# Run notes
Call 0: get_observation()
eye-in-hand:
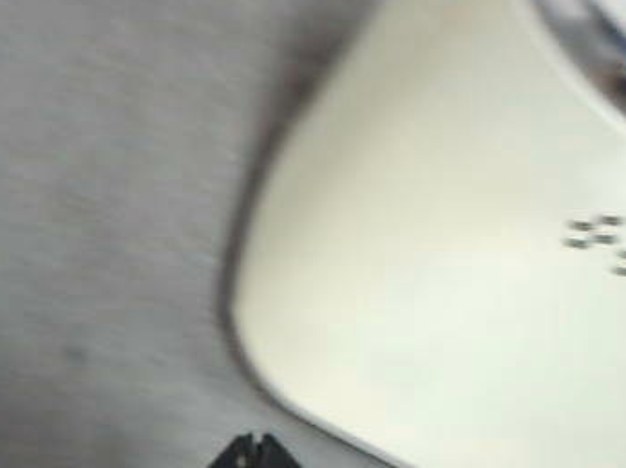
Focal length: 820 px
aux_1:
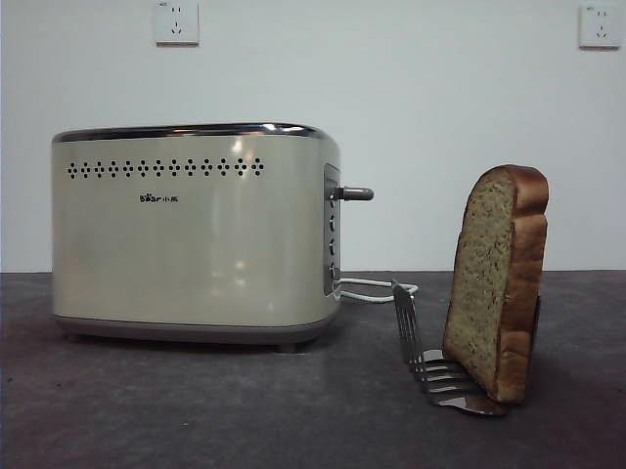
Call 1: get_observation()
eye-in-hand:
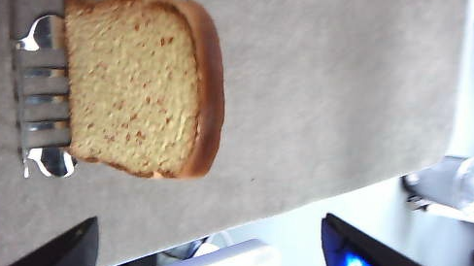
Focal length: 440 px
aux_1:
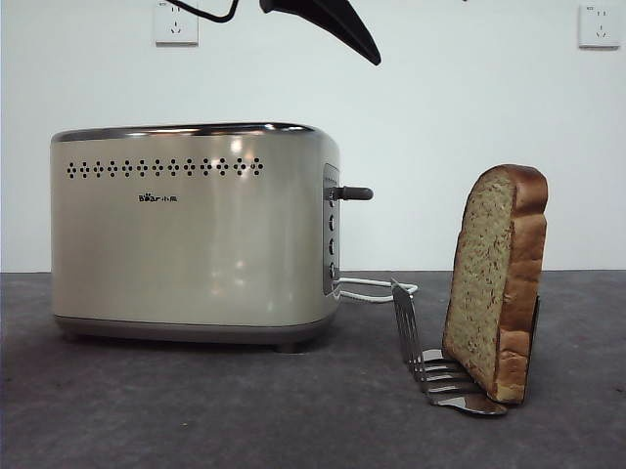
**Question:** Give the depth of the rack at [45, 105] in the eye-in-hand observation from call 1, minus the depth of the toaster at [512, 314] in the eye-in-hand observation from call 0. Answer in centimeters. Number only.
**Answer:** 11.4

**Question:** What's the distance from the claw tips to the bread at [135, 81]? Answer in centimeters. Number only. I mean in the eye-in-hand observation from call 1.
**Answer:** 15.3

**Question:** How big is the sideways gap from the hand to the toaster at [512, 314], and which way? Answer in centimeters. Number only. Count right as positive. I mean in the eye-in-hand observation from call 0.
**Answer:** 6.5

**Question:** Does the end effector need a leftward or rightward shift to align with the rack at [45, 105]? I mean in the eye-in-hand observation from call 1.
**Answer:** left

